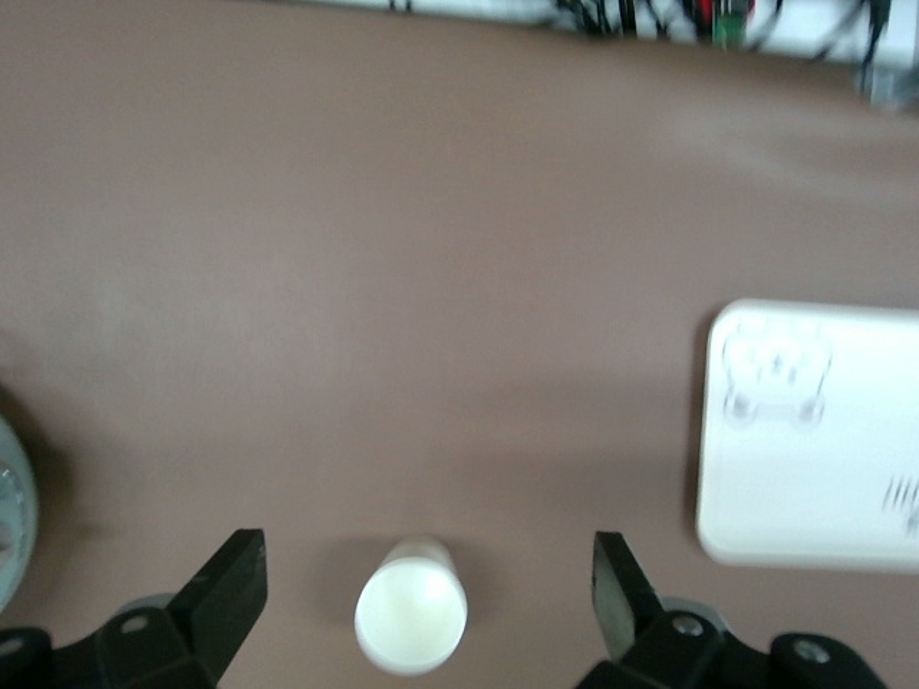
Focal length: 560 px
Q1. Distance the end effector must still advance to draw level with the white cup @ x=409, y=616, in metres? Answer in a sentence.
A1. In the gripper's forward direction, the gap from the tips to the white cup @ x=409, y=616 measures 0.228 metres.

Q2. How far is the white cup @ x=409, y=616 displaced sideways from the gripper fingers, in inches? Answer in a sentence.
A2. Compared with the fingertips, the white cup @ x=409, y=616 sits off to the side by 1.2 inches to the left.

